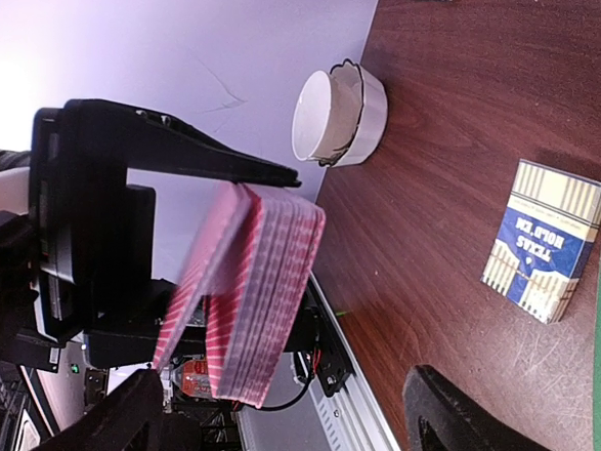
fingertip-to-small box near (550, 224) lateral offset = Right 6.5 in.
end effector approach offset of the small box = 3.4 in.
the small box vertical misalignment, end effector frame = Up 0.3 in.
